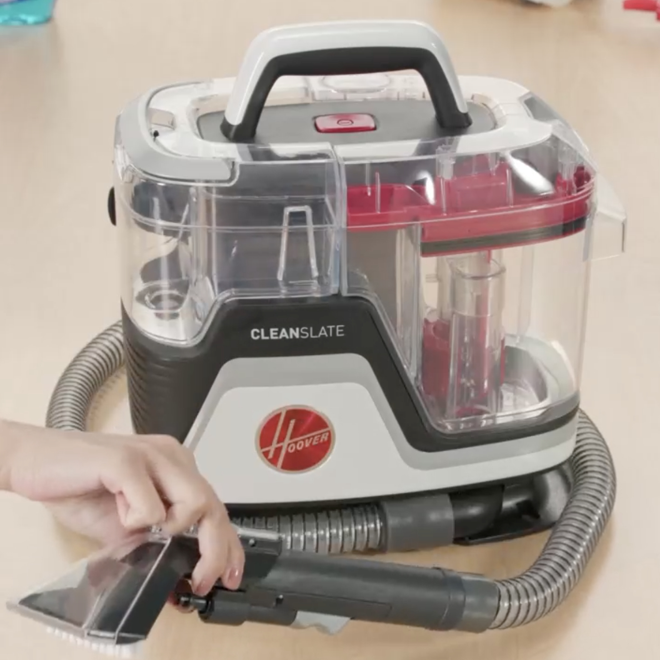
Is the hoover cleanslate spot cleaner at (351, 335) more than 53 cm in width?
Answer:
No
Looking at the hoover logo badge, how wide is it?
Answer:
Approx. 5.2 cm
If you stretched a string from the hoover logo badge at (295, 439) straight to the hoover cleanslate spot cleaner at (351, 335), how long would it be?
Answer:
Approx. 8.4 cm
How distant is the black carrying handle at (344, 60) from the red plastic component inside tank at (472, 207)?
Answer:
Approx. 13.2 cm
